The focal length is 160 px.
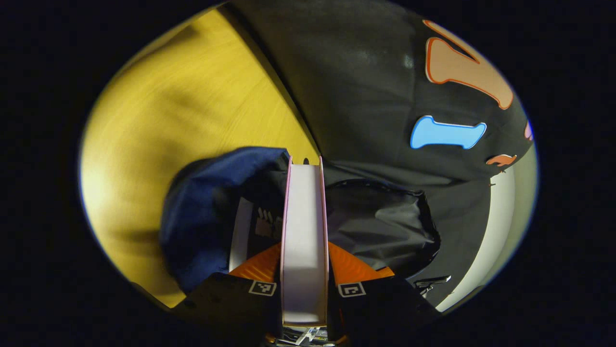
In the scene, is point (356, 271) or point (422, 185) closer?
point (356, 271)

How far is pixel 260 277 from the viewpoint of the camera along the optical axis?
7.7 centimetres

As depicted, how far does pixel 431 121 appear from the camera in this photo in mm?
272

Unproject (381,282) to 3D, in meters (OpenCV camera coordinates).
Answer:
(0.043, 0.070, 0.061)

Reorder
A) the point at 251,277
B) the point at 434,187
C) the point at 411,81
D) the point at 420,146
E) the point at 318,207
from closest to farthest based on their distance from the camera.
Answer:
the point at 251,277
the point at 318,207
the point at 411,81
the point at 420,146
the point at 434,187

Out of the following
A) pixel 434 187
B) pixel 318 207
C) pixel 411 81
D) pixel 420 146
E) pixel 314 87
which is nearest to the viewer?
pixel 318 207

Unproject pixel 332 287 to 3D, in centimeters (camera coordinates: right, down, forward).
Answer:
(1.6, 8.0, 7.2)

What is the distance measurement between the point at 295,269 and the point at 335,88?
34.2 centimetres

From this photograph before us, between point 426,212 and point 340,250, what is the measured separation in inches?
7.53

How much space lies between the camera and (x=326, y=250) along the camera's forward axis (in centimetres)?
10.0

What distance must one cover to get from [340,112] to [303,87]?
0.111m

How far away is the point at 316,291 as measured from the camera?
3.11 inches

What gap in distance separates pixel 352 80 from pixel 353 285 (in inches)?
13.24

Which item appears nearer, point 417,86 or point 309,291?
point 309,291

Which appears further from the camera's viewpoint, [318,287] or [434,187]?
[434,187]

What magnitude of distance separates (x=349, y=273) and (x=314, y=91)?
0.355m

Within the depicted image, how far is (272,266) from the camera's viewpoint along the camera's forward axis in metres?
0.093

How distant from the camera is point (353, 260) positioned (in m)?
0.098

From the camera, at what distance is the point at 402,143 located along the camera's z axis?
1.320ft

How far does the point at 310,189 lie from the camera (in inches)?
5.50

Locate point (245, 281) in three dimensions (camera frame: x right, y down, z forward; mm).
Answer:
(-36, 70, 64)

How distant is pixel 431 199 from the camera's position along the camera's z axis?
2.140ft

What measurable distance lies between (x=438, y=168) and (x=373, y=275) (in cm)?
65.2
